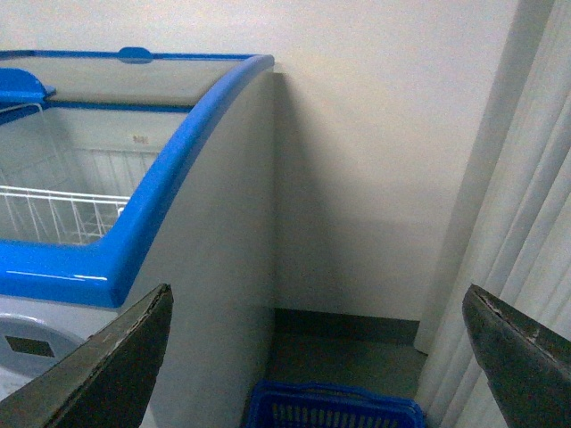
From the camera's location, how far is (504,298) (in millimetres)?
533

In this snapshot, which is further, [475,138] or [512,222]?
[475,138]

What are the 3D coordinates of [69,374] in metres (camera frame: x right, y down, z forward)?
(-0.041, 0.029, 0.066)

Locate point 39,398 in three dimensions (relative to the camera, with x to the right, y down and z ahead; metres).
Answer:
(-0.042, 0.031, 0.061)

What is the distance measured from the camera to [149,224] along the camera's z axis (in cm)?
26.1

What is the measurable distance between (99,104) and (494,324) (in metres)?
0.495

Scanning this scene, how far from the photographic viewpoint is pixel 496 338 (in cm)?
8.6

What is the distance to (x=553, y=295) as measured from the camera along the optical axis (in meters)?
0.424

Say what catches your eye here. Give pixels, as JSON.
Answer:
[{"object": "blue mesh crate", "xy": [335, 415]}]

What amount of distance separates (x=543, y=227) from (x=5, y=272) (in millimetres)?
565

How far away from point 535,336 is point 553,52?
0.514 meters

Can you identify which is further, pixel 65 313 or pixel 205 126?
pixel 205 126

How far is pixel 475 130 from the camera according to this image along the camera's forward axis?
70.0 centimetres

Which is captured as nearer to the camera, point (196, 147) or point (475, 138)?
point (196, 147)

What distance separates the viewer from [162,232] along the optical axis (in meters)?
0.282

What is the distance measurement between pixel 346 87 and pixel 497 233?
1.253 feet

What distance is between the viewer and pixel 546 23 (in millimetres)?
487

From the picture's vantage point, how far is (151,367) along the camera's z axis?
0.088m
